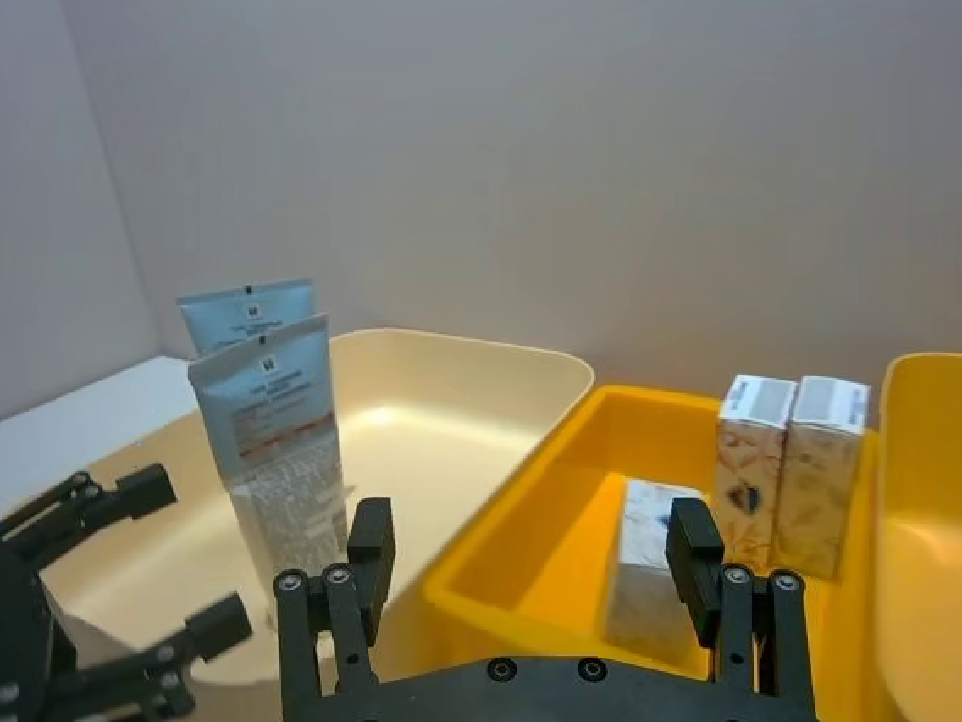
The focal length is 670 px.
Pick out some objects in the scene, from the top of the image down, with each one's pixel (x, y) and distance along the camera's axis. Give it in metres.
small cardboard box: [752, 419], 0.358 m
small cardboard box: [827, 426], 0.345 m
small cardboard box: [644, 612], 0.264 m

